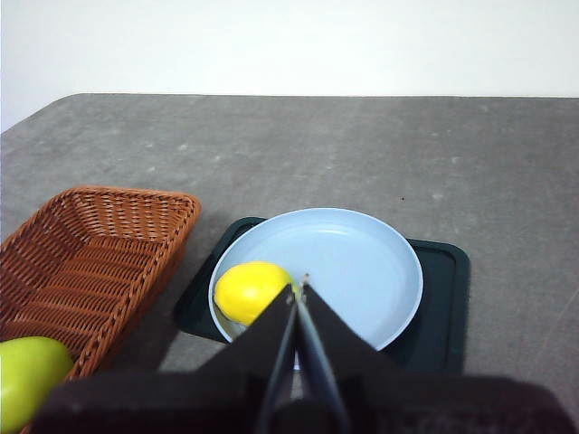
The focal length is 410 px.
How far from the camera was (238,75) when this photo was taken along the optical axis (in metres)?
0.801

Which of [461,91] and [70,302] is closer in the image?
[70,302]

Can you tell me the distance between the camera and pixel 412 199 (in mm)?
499

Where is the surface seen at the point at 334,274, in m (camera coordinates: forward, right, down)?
(0.410, 0.038, 0.059)

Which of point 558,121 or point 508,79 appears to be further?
point 508,79

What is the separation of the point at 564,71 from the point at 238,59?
0.547 m

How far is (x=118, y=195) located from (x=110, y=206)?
0.77 inches

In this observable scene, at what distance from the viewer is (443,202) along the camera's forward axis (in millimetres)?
487

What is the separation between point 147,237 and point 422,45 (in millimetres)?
515

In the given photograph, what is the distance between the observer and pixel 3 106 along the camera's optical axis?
3.490ft

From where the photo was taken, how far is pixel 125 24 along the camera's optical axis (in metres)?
0.808

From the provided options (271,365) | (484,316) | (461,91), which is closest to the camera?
(271,365)

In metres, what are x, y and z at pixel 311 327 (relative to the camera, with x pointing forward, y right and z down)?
(0.098, 0.004, 0.027)

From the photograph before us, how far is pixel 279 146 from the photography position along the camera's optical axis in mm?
646

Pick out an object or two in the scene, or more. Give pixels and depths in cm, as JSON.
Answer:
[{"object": "flat black tray", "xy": [443, 308], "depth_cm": 36.8}, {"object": "plate", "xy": [363, 263], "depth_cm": 41.3}, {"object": "green apple", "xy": [27, 376], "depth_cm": 29.0}]

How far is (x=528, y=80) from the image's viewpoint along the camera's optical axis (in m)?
0.642

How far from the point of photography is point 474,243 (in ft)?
1.410

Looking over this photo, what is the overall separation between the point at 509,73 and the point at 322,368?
2.291 ft
